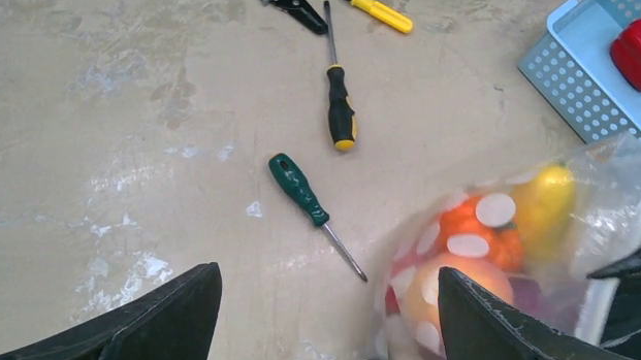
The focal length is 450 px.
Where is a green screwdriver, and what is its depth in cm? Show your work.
Location: (288, 175)
Edges: (275, 157), (364, 282)
Apparent size = sqrt((364 - 275)^2 + (282 - 157)^2) = 153 px
Real size ≈ 16.0 cm
Depth = focal length * real size / apparent size = 450 * 16.0 / 153 = 47.1 cm
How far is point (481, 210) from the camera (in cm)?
34.9
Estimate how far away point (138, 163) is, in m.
0.45
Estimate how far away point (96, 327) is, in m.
0.09
